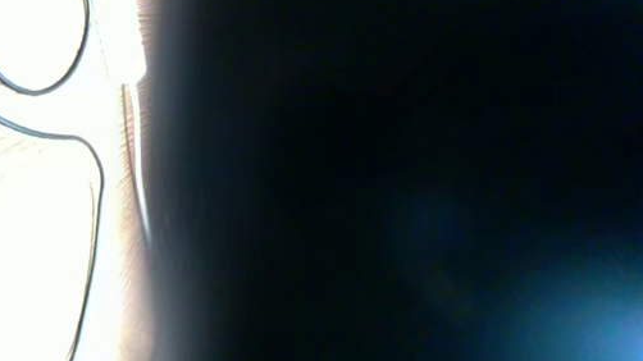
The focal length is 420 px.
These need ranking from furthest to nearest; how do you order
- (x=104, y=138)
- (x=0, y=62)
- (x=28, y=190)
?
(x=104, y=138)
(x=28, y=190)
(x=0, y=62)

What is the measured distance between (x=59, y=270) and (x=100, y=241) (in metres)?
0.08

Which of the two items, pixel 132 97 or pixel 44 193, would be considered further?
pixel 132 97

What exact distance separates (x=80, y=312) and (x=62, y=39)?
0.28m

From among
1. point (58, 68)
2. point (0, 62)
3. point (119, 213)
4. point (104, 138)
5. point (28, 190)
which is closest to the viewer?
point (0, 62)

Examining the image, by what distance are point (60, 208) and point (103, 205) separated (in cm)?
7.7

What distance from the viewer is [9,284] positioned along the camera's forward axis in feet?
1.07

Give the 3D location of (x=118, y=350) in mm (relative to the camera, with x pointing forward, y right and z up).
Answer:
(505, -254, -212)

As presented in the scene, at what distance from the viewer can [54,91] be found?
14.86 inches

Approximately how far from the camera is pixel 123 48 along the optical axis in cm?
46.6

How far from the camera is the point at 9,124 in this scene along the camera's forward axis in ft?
1.06

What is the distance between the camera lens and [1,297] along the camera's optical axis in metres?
0.32

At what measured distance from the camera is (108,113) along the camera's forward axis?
0.47 metres

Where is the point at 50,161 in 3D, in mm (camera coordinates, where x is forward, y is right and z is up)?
(373, -254, 17)

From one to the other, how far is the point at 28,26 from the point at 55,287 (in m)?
0.24

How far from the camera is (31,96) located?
347 millimetres

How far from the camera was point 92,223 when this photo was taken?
446mm

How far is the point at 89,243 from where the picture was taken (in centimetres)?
44.1

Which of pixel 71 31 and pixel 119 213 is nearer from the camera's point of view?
pixel 71 31

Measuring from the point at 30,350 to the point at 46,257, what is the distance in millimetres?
80

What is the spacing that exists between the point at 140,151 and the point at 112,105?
0.09m

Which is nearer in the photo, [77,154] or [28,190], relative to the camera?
[28,190]

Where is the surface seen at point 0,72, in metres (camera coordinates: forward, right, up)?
(0.312, -0.255, 0.086)
